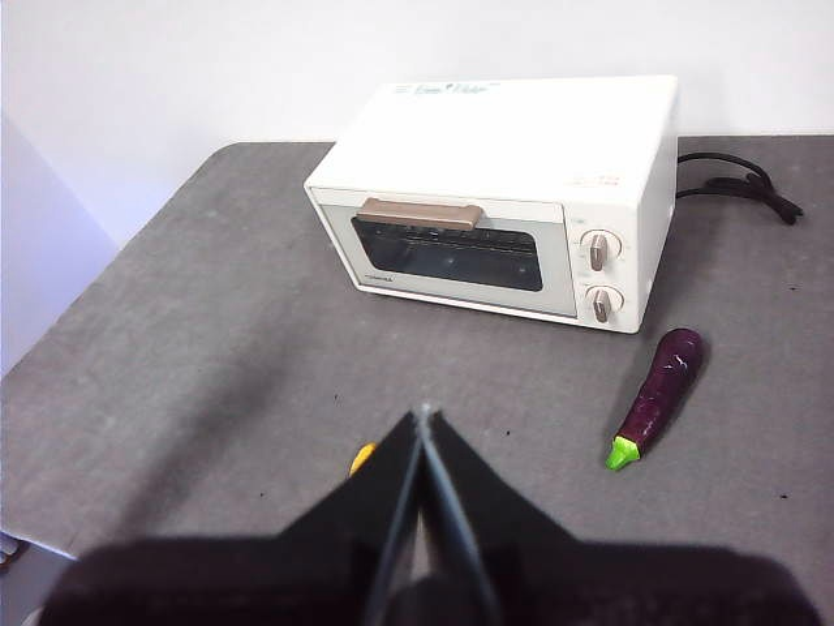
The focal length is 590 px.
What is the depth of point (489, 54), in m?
0.863
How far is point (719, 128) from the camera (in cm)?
83.9
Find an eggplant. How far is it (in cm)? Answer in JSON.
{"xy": [679, 357], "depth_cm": 57.4}
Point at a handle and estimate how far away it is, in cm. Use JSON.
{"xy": [407, 214], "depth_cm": 59.4}
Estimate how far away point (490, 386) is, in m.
0.658
